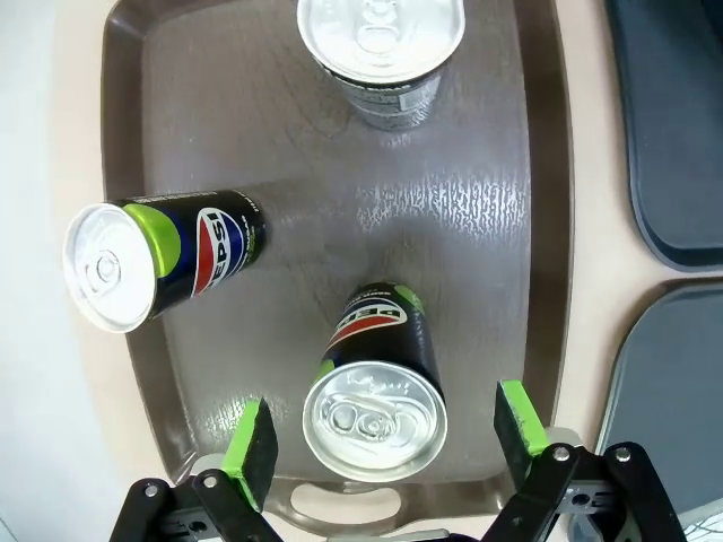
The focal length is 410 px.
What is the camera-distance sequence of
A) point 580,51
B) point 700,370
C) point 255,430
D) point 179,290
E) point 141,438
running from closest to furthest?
point 255,430
point 179,290
point 580,51
point 700,370
point 141,438

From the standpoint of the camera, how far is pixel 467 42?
0.672ft

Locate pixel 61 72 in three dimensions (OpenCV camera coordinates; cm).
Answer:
(-24.5, -17.4, 22.3)

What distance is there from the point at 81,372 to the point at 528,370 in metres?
0.364

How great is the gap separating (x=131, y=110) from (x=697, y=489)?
59.6 centimetres

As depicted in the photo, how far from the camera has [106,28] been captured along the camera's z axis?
190mm

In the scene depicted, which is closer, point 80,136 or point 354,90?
point 354,90

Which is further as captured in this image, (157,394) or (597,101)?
(157,394)

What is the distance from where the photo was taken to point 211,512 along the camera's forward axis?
0.080 metres

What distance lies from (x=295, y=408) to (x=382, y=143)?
18.7 centimetres

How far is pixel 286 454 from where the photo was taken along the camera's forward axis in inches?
11.50

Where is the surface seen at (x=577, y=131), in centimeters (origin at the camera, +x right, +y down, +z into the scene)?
(12.8, -9.8, 21.5)

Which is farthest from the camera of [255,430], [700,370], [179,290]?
[700,370]

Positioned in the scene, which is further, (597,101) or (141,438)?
(141,438)

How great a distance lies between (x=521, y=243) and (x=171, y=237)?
19.2 cm

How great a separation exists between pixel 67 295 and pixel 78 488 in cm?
25.3

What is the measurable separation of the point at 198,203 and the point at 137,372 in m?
0.154

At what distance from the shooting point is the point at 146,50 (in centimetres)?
21.6

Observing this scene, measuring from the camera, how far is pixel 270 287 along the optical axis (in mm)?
255

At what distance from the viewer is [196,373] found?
10.99 inches

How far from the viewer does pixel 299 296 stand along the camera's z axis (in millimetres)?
255

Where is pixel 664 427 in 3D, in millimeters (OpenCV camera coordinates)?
(246, 113, 264)

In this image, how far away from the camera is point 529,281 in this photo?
0.241 metres
